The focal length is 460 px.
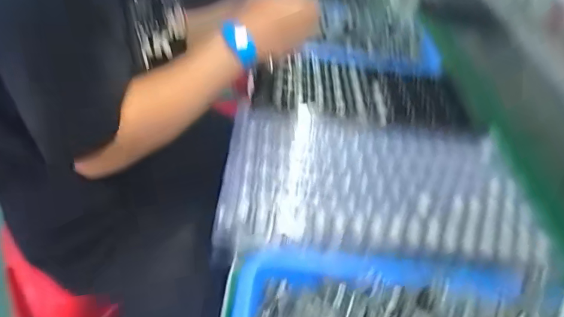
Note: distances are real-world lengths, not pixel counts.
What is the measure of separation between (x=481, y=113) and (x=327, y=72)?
1325mm

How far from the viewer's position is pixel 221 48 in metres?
0.575

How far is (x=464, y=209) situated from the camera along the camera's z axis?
1.728 ft

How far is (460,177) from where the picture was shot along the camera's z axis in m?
0.585

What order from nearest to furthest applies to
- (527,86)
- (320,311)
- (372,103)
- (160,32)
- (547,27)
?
(320,311)
(160,32)
(372,103)
(547,27)
(527,86)

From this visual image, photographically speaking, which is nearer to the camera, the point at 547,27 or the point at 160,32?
the point at 160,32

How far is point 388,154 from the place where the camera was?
0.600 m

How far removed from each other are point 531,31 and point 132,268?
65.82 inches

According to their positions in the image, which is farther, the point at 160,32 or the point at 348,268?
the point at 160,32

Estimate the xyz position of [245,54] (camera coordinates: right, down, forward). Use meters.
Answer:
(-0.048, -0.135, 0.594)

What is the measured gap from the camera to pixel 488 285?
0.433 meters

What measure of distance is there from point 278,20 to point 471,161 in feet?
1.072

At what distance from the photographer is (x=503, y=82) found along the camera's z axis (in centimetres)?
183.6

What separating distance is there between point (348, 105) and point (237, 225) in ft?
1.163

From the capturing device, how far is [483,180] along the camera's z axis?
1.911ft

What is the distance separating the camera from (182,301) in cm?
66.1

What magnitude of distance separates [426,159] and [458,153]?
2.17 inches

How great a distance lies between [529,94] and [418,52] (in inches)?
45.37

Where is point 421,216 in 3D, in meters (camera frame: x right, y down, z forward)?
(0.154, 0.065, 0.507)

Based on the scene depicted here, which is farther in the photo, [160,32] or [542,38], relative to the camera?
[542,38]

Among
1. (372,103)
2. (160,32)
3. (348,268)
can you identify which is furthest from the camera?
(372,103)

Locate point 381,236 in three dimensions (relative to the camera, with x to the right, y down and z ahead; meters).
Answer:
(0.102, 0.080, 0.470)

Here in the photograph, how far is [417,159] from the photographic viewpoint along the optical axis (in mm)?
603
